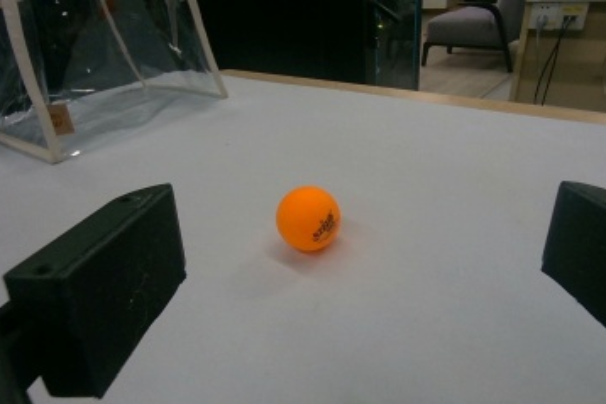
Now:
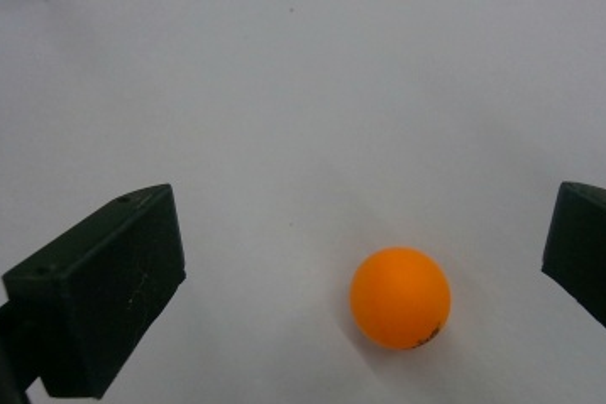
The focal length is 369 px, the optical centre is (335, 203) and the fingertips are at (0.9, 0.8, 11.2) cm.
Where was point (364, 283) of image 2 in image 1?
[283, 205]
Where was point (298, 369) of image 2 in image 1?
[250, 287]
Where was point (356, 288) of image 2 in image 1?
[279, 211]
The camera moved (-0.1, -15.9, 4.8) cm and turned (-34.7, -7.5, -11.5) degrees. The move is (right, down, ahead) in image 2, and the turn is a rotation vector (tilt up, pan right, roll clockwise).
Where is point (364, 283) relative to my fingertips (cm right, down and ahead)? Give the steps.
Match in image 1: (283, 205)
Lens distortion: small
With the camera's turn undone = (283, 205) rotated by (34.7, 7.5, 11.5) degrees = (354, -55)
Disparity in y = -55 - 283 = -338 px
Pixels from centre = -55 - 203 = -258 px
Depth = (focal length · move down - pixels from centre · move ahead) / disparity = (369 · (-15.9) - (-258) · 4.8) / (-338) = (-5867.1 - (-1238.4)) / (-338) = -4628.7 / (-338) = 13.7 cm
Right of the camera = (x - centre x) · depth / focal length = (364 - 335) · 13.7 / 369 = 1.1 cm
Down from the camera = (y - centre y) · depth / focal length = (283 - 203) · 13.7 / 369 = 3.0 cm
Offset = (right, down, depth) - fingertips = (1.1, 3.0, 13.7) - (0.9, 0.8, 11.2) = (0.2, 2.2, 2.5) cm
Would the fingertips close on that exact spot? no
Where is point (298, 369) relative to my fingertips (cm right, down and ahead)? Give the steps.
Match in image 1: (250, 287)
Lens distortion: small
With the camera's turn undone = (250, 287) rotated by (34.7, 7.5, 11.5) degrees = (305, 42)
Disparity in y = 42 - 369 = -327 px
Pixels from centre = 42 - 203 = -161 px
Depth = (focal length · move down - pixels from centre · move ahead) / disparity = (369 · (-15.9) - (-161) · 4.8) / (-327) = (-5867.1 - (-772.8)) / (-327) = -5094.3 / (-327) = 15.6 cm
Right of the camera = (x - centre x) · depth / focal length = (298 - 335) · 15.6 / 369 = -1.6 cm
Down from the camera = (y - centre y) · depth / focal length = (369 - 203) · 15.6 / 369 = 7.0 cm
Offset = (right, down, depth) - fingertips = (-1.6, 7.0, 15.6) - (0.9, 0.8, 11.2) = (-2.5, 6.2, 4.4) cm
Would the fingertips close on that exact spot? no
